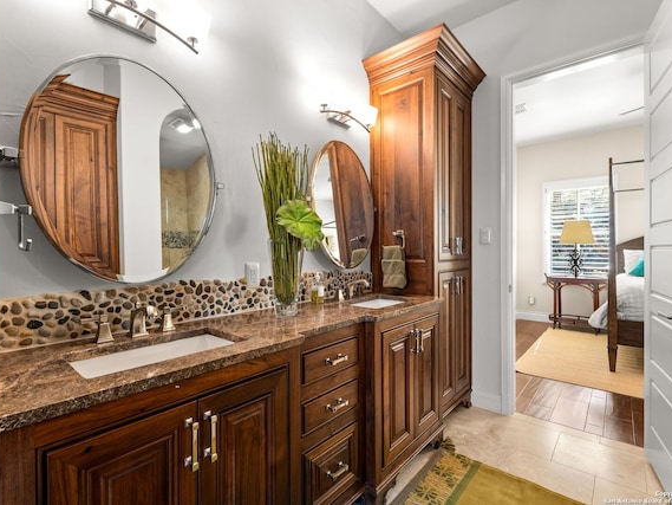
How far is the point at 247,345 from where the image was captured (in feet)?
3.59

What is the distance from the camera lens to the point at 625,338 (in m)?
3.41

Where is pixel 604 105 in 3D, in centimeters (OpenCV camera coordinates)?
(304, -166, 411)

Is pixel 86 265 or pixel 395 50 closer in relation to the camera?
pixel 86 265

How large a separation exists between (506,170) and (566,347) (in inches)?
107

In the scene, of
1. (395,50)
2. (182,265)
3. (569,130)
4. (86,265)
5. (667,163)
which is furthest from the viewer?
(569,130)

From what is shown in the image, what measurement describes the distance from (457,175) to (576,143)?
12.9ft

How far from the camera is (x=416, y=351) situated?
1.84 metres

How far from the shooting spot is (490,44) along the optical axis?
8.70ft

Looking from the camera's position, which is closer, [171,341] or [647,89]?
[171,341]

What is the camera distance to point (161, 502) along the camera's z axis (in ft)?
2.82

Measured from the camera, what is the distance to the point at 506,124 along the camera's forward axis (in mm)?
2568

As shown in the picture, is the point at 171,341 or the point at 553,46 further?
the point at 553,46

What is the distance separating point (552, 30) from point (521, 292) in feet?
13.9

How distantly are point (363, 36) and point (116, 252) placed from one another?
218 centimetres

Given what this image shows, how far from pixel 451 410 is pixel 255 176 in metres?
1.99

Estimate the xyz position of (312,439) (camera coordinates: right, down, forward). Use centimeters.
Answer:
(-9, 71, 134)

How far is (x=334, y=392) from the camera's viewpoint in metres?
1.44

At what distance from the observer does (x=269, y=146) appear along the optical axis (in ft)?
5.87

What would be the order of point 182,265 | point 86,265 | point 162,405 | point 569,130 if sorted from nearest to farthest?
point 162,405, point 86,265, point 182,265, point 569,130

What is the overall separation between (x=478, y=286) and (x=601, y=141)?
13.1 feet

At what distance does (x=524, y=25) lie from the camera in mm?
2508

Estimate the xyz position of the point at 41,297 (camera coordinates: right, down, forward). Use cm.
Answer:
(-92, 14, 108)
